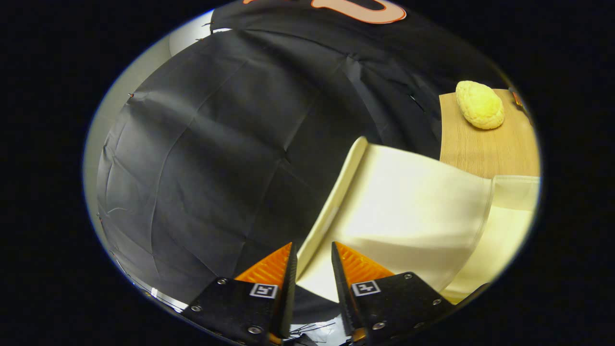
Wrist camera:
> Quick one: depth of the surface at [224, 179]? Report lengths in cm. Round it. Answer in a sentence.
The surface at [224, 179] sits 49cm from the camera.
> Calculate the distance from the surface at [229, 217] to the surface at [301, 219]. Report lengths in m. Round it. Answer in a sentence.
From the surface at [229, 217] to the surface at [301, 219] it is 0.27m.
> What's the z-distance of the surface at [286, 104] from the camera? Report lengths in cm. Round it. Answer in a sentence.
The estimated depth of the surface at [286, 104] from the camera is 55cm.
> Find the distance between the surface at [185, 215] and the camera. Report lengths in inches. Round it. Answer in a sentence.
The estimated depth of the surface at [185, 215] from the camera is 17in.
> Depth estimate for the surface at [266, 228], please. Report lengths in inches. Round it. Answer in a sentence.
The z-distance from the camera to the surface at [266, 228] is 21in.
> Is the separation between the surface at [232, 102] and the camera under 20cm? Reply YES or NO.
NO
